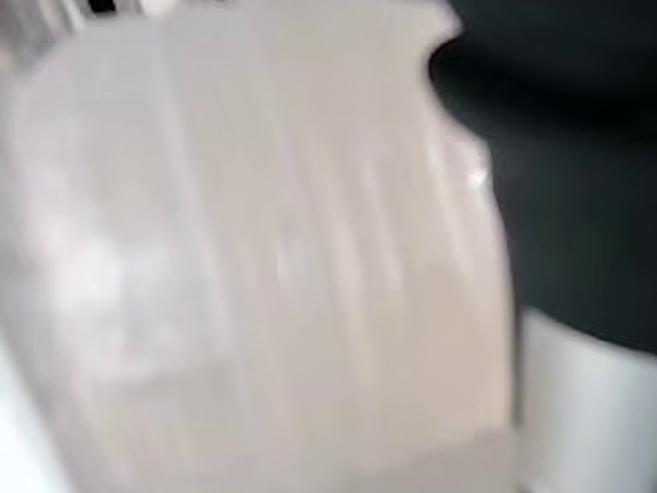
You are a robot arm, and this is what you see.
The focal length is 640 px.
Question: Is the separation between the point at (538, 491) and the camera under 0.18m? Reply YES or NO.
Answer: YES

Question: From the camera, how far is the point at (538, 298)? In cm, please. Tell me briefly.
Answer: The point at (538, 298) has a depth from the camera of 7.1cm.

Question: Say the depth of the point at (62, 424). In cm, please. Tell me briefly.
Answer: The point at (62, 424) lies at roughly 13.5cm from the camera.

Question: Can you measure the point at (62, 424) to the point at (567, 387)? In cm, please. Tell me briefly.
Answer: Straight-line distance, the point at (62, 424) to the point at (567, 387): 10.8cm.

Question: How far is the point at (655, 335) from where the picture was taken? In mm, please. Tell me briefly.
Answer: The point at (655, 335) has a depth from the camera of 64mm.

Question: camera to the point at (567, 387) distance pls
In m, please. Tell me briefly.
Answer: From the lens, the point at (567, 387) is about 0.072m away.

